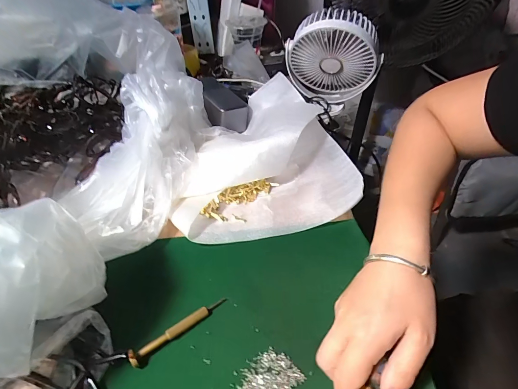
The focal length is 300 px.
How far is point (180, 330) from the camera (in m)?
0.268
